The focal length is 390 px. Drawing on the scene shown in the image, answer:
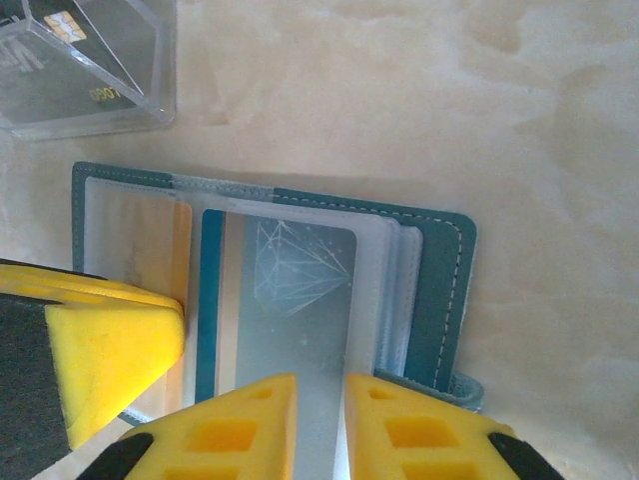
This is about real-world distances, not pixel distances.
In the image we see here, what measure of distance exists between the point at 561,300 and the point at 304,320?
6.4 cm

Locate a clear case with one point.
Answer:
(110, 115)

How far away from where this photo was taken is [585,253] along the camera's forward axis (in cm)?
8.7

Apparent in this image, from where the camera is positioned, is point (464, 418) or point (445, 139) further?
point (445, 139)

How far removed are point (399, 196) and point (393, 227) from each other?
1.3 centimetres

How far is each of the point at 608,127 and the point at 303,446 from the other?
4.37 inches

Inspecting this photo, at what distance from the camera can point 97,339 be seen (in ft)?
0.321

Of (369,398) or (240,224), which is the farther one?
(240,224)

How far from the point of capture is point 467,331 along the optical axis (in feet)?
0.329

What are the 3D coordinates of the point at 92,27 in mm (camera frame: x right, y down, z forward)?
(-71, -67, 121)

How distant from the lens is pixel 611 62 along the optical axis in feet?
0.269

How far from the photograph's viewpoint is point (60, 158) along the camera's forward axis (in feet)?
0.579

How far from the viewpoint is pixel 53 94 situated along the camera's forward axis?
0.147m

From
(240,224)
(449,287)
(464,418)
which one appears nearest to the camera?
(464,418)

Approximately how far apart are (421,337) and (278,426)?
4.7 centimetres

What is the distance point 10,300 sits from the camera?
0.290 ft

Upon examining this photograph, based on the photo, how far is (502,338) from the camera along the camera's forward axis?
9.6 cm

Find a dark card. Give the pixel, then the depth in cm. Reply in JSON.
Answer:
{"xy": [50, 80], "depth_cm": 14.0}

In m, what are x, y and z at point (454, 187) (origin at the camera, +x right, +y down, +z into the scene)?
(0.034, -0.014, 0.099)
